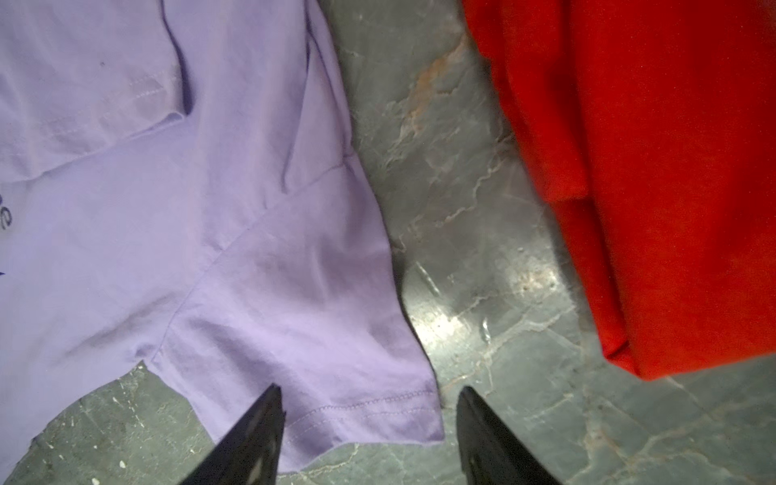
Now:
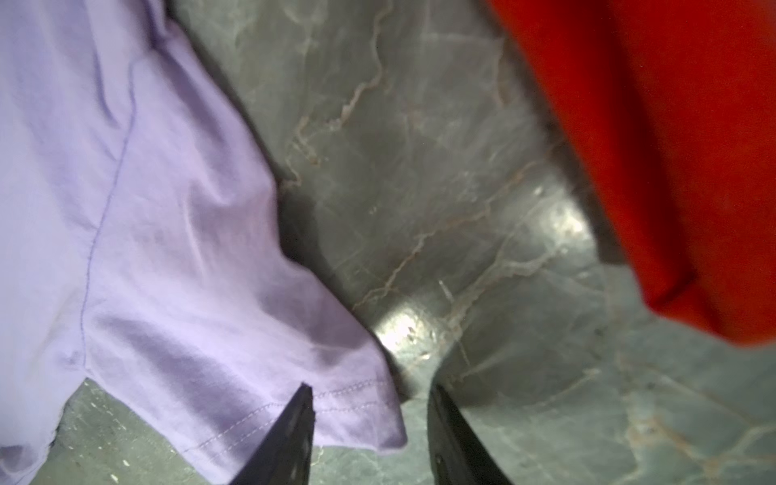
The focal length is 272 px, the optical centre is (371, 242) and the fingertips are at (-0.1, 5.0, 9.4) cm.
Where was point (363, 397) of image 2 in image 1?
[411, 404]
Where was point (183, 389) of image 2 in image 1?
[257, 387]
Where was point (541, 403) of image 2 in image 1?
[535, 415]
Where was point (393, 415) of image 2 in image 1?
[437, 417]
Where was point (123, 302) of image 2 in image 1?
[218, 309]
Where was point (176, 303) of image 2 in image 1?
[279, 317]
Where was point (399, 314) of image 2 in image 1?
[451, 346]
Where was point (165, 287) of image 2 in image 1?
[277, 304]
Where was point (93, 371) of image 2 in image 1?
[163, 364]
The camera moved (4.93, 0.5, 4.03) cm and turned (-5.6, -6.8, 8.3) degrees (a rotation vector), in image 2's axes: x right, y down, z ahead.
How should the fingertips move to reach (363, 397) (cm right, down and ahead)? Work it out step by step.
Match in image 1: (411, 404)
Lens distortion: small
With the camera's turn undone = (411, 404) rotated by (5.6, 6.8, -8.3) degrees = (463, 365)
Shift in x = 463 - 363 = 100 px
Pixels from centre = 463 - 371 = 92 px
Depth = (focal length × move right - pixels from centre × move ahead) / shift = (272 × 4.93 - 92 × 4.03) / 100 = (1340.96 - 370.76) / 100 = 970.2 / 100 = 9.7 cm
Right of the camera ≈ -0.3 cm
Down from the camera ≈ 5.2 cm
Offset = (right, down, depth) - fingertips = (-0.3, 5.2, 9.7) - (-0.1, 5.0, 9.4) = (-0.2, 0.2, 0.3) cm
Is that point where the fingertips would close? yes
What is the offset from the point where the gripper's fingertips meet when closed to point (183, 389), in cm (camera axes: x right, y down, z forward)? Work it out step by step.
Match in image 1: (257, 387)
Lens distortion: small
With the camera's turn undone = (257, 387) rotated by (5.6, 6.8, -8.3) degrees = (316, 361)
Shift in x = 316 - 183 = 133 px
Pixels from centre = 316 - 371 = -55 px
Depth = (focal length × move right - pixels from centre × move ahead) / shift = (272 × 4.93 - (-55) × 4.03) / 133 = (1340.96 - (-221.65)) / 133 = 1562.61 / 133 = 11.7 cm
Right of the camera ≈ -8.1 cm
Down from the camera ≈ 5.9 cm
Offset = (right, down, depth) - fingertips = (-8.1, 5.9, 11.7) - (-0.1, 5.0, 9.4) = (-8.0, 0.9, 2.3) cm
Is that point where the fingertips would close? no
